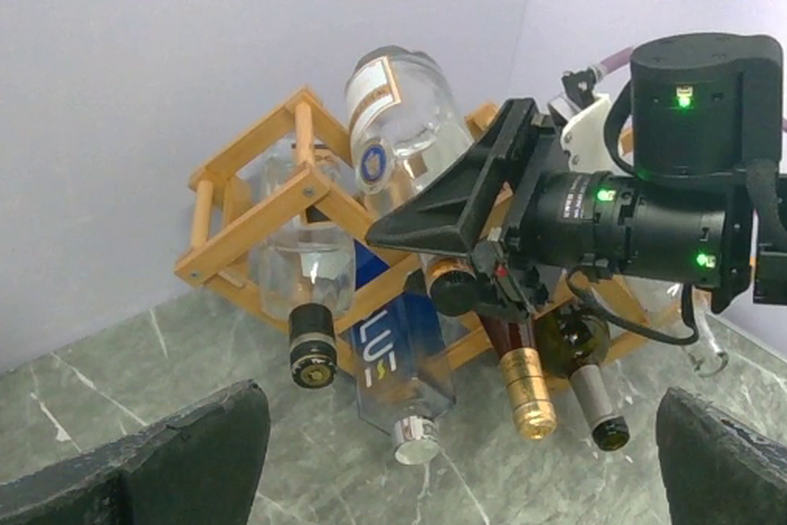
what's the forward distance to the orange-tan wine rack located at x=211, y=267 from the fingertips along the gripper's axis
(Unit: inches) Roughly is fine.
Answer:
9 in
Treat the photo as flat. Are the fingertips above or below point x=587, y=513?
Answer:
above
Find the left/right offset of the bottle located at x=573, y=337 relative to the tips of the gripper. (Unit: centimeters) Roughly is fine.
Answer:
8 cm to the right
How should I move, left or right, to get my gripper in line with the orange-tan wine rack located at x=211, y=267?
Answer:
left
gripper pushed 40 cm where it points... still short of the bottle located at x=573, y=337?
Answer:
no
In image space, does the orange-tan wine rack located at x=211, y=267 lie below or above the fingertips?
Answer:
above
